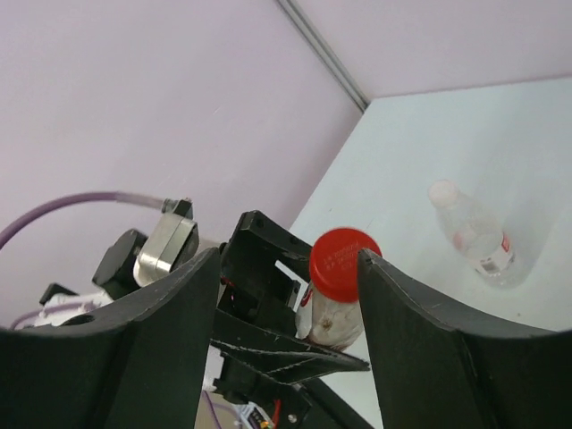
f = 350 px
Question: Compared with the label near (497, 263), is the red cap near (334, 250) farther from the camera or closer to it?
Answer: closer

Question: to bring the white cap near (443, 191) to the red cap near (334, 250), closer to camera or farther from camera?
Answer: closer

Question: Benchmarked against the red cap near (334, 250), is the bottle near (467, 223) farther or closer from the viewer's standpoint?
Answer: farther

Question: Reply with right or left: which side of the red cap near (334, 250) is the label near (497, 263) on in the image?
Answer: right

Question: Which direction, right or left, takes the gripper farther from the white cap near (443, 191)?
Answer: left

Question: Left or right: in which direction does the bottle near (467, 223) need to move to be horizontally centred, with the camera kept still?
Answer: left

